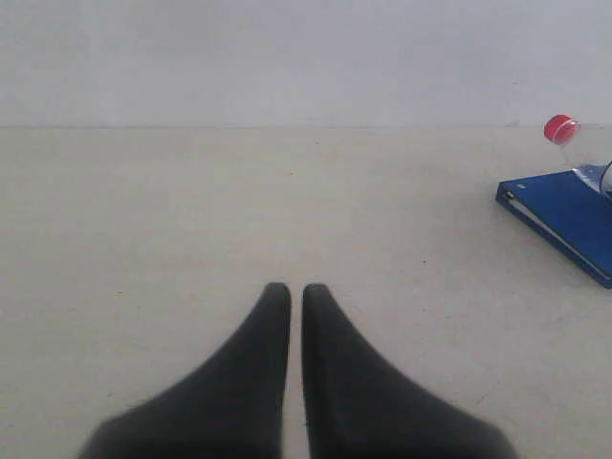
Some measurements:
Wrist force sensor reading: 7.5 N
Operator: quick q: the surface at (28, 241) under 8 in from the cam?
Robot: Nope.
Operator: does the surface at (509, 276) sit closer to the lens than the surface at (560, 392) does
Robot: Nope.
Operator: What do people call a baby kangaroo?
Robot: A joey
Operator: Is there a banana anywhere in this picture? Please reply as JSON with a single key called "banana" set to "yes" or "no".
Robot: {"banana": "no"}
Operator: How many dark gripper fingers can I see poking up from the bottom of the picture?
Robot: Two fingers
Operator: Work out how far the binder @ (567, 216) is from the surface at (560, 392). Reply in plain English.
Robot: It comes to 8.3 in.
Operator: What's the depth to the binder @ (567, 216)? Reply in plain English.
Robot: It's roughly 18.5 in from the lens.
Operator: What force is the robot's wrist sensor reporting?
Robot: 7.5 N
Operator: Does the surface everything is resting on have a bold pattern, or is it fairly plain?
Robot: It is fairly plain and pale, with just a few tiny dark specks.
